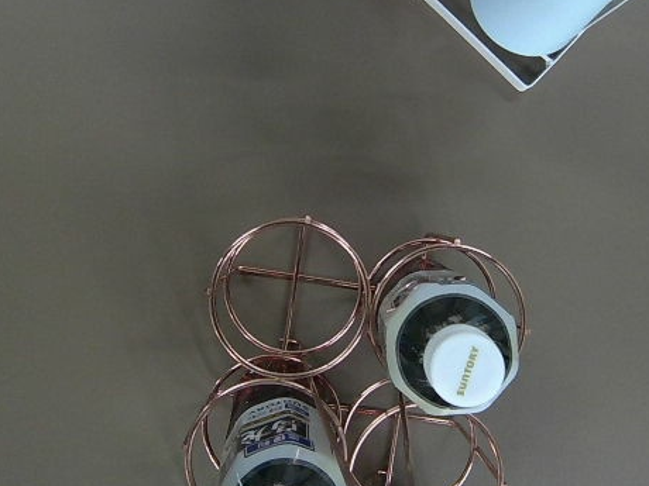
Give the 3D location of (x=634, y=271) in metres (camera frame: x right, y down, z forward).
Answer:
(0.232, 0.021, 0.483)

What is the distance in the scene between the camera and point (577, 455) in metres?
0.49

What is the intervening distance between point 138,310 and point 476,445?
263 mm

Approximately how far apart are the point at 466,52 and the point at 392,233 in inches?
5.63

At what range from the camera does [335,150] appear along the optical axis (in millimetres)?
472

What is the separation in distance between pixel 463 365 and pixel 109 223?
0.28m

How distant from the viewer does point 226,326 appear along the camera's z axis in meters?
0.48

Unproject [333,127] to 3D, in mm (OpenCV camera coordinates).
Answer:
(7, -84, 471)

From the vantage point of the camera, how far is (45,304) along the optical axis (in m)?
0.47

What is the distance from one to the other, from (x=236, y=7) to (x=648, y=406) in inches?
16.67

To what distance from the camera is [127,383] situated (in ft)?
1.56

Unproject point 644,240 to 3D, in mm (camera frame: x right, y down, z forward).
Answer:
(239, -2, 482)

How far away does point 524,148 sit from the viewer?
1.562 feet

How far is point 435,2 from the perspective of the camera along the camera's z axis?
0.47m

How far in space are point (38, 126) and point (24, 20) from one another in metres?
0.07

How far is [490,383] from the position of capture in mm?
305

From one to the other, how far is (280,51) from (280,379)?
0.23m

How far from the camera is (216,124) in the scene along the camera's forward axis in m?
0.47
